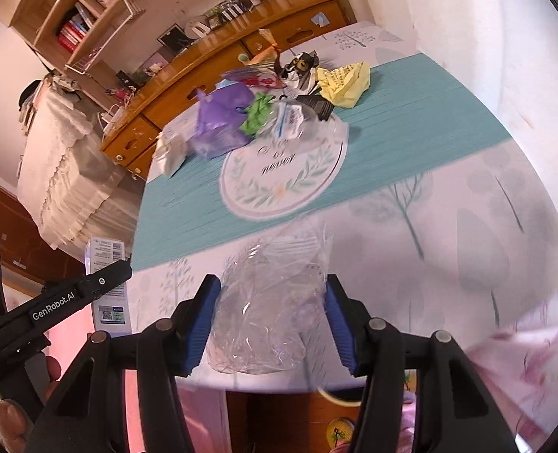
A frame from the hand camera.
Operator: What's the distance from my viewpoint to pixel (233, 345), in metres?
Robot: 0.120 m
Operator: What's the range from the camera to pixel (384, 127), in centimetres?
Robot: 26.1 cm
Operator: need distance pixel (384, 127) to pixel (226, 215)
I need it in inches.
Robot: 9.7 in
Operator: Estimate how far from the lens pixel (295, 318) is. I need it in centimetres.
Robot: 11.9 cm
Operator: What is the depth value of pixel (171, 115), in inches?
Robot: 34.1 in
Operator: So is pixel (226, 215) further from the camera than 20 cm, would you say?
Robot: Yes
